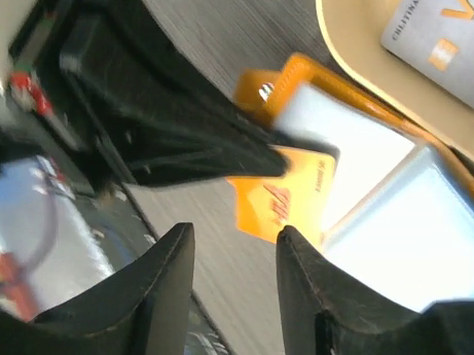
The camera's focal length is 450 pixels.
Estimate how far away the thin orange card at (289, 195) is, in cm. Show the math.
Real size ~ 5.6 cm
Endpoints: (232, 184), (325, 203)
Apparent size = sqrt((325 - 232)**2 + (203 - 184)**2) = 95 px
Depth = focal length * real size / apparent size = 450 * 5.6 / 95 = 26.5 cm
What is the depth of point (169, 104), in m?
0.19
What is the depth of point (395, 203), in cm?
21.1
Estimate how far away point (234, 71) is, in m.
0.28
